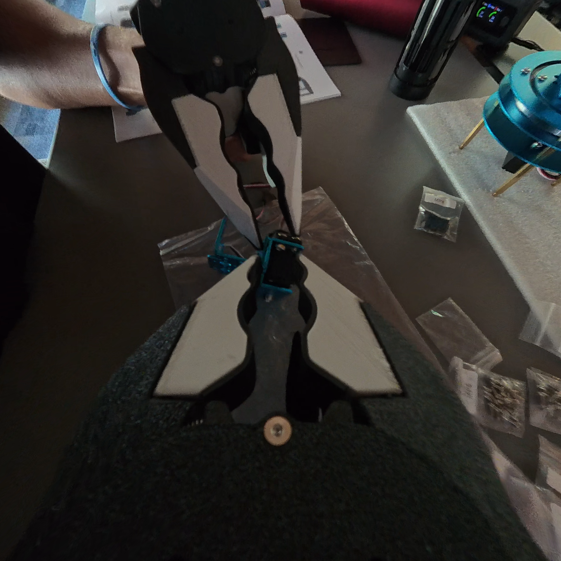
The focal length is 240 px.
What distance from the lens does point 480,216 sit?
0.777 ft

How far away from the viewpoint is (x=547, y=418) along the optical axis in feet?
0.554

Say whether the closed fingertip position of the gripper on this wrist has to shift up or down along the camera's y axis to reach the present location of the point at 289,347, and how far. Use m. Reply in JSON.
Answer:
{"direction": "down", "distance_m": 0.069}

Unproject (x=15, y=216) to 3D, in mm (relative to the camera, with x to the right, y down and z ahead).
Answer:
(-238, -57, 211)

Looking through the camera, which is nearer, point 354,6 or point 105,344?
point 105,344

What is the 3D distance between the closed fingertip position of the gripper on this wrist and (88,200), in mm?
224

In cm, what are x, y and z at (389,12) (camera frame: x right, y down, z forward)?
(15.8, -38.7, 34.0)

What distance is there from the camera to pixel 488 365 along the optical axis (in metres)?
0.185

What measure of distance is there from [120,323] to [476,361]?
0.949 ft

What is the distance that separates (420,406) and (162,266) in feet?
0.704

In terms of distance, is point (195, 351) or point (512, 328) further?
point (512, 328)

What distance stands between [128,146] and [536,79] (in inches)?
15.77

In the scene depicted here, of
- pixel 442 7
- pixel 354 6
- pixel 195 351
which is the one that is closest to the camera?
pixel 195 351

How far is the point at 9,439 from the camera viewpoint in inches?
6.37

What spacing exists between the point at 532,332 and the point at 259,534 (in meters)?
0.259

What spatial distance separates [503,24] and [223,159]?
0.500 metres

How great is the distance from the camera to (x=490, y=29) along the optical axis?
13.81 inches

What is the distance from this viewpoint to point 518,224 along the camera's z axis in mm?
233

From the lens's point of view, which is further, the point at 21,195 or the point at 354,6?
the point at 354,6

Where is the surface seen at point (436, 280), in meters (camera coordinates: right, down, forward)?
(0.141, 0.000, 0.214)

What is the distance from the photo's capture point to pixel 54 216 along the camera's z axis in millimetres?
232

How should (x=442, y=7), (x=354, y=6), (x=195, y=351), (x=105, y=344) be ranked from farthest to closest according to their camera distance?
1. (x=354, y=6)
2. (x=442, y=7)
3. (x=105, y=344)
4. (x=195, y=351)

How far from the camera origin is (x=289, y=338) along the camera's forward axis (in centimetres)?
19.2

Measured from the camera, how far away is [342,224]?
23.5 centimetres

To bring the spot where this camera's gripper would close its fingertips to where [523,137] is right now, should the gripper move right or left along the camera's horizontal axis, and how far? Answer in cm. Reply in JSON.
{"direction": "right", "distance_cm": 21.7}

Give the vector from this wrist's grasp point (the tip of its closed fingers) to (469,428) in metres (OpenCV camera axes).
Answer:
(0.045, 0.050, -0.097)

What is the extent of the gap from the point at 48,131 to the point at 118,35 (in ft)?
5.716
